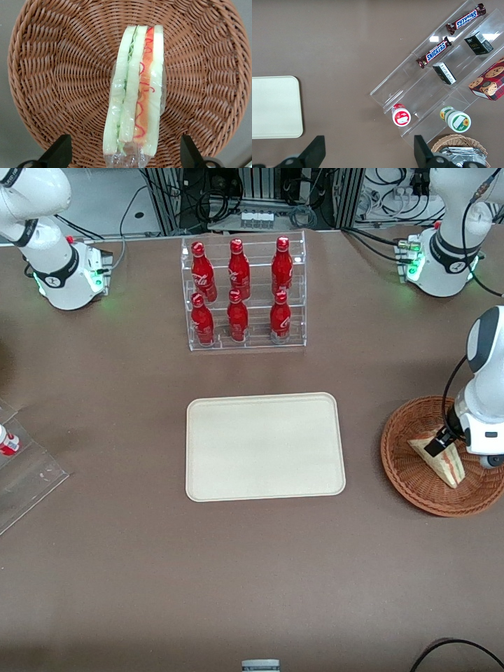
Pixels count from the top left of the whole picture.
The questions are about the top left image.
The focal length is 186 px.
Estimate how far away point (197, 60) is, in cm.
25.2
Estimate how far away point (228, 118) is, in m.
0.222
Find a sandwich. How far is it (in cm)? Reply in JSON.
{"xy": [135, 100], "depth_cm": 17.3}
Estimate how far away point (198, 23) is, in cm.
23.4
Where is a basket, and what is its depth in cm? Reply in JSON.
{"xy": [54, 71], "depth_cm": 27.0}
